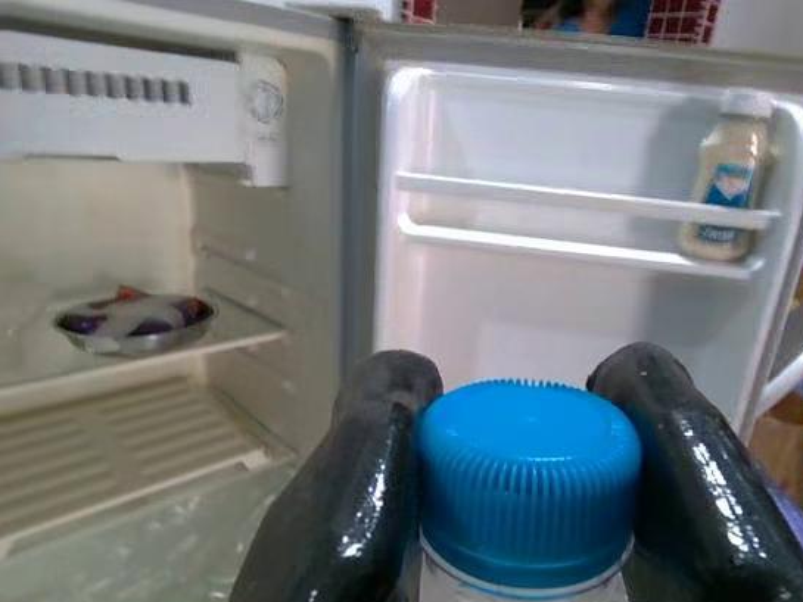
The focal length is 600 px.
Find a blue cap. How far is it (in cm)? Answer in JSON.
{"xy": [531, 464], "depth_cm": 6.7}
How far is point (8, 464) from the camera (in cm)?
68.6
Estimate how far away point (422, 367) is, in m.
0.091
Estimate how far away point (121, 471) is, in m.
0.702
